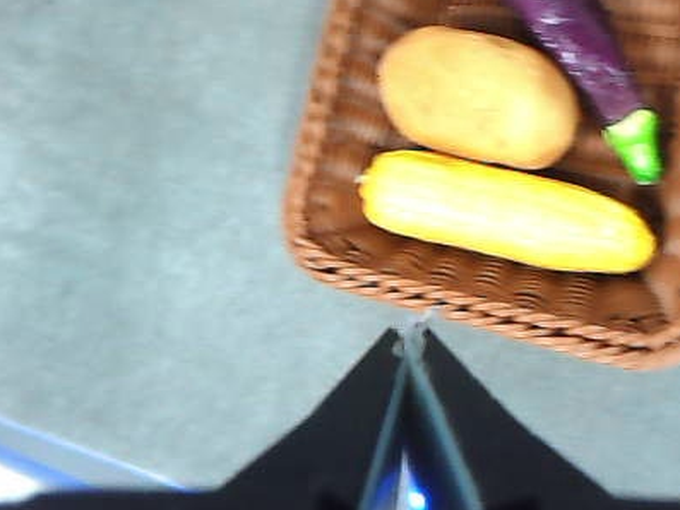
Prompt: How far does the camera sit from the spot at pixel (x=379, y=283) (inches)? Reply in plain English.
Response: The distance between the lens and the spot at pixel (x=379, y=283) is 13.0in.

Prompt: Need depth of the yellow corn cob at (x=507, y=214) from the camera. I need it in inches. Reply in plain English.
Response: From the lens, the yellow corn cob at (x=507, y=214) is about 12.8in away.

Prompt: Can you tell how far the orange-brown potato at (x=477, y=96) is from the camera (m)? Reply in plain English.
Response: Along the camera's viewing axis, the orange-brown potato at (x=477, y=96) is 0.311m out.

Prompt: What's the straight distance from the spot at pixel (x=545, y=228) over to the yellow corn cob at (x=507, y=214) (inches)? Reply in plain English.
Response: The distance of the spot at pixel (x=545, y=228) from the yellow corn cob at (x=507, y=214) is about 0.7in.

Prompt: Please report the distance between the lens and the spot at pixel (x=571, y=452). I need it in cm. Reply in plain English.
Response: Seen from the camera, the spot at pixel (x=571, y=452) lies at a depth of 36.3cm.

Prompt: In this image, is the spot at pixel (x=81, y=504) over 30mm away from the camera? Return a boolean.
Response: True

